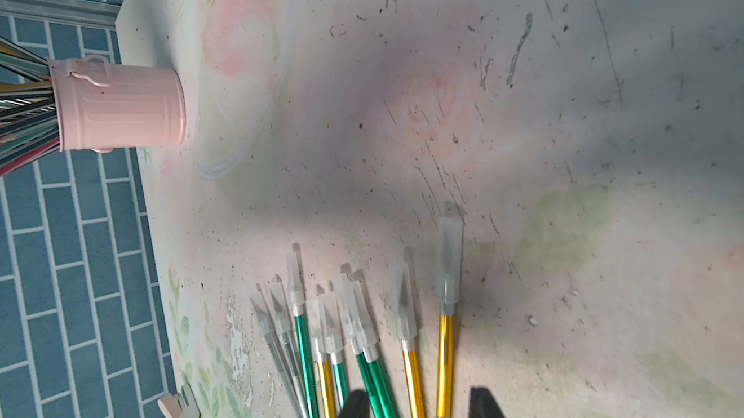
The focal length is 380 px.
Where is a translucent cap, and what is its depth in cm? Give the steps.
Pixel: (451, 225)
Edges: (447, 314), (450, 217)
Size in the image = √((450 - 447)² + (314 - 217)²) = 97 px
Physical size ≈ 5.0 cm
Distance from the camera = focal length × physical size / size in the image = 380 × 5.0 / 97 = 19.6 cm
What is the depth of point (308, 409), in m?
0.327
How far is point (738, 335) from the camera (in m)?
0.126
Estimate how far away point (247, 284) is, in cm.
39.6
